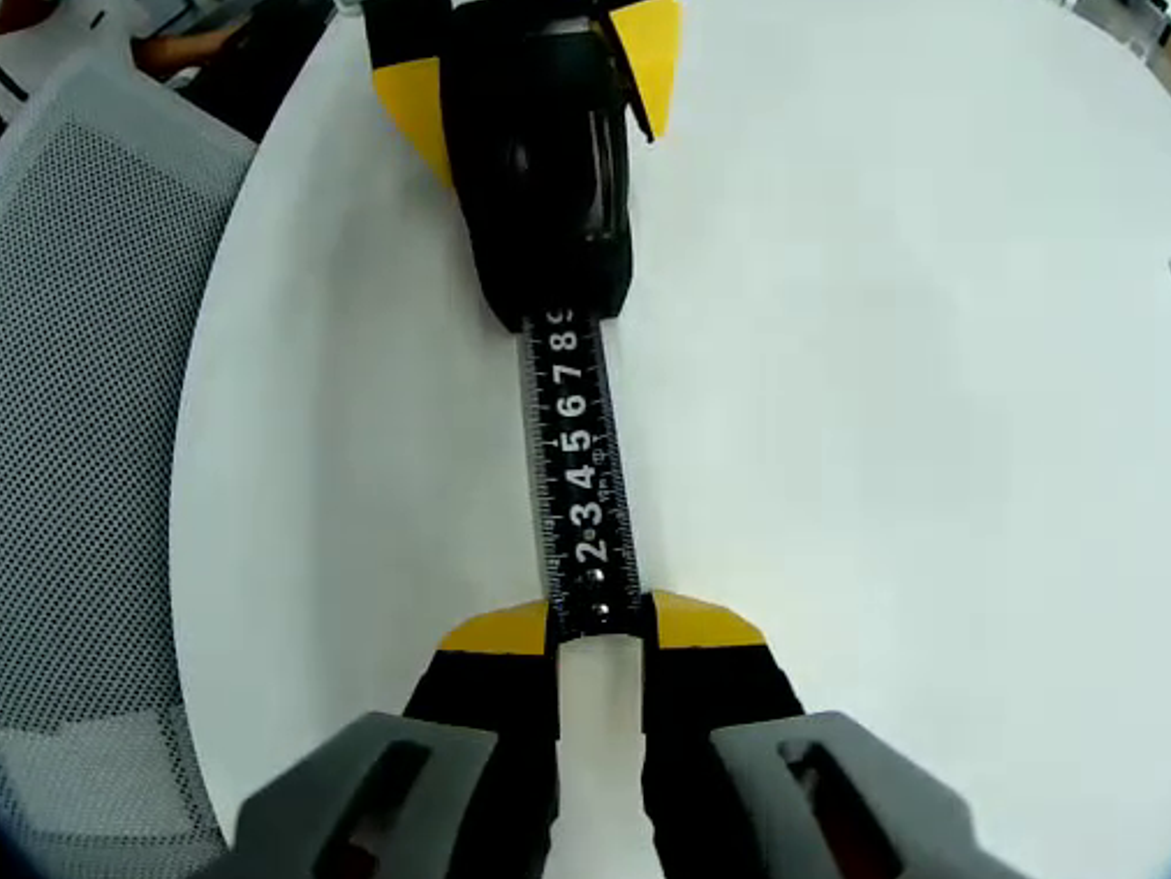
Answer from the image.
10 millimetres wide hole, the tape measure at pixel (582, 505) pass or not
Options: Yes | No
No
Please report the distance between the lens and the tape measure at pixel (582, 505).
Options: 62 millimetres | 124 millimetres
124 millimetres
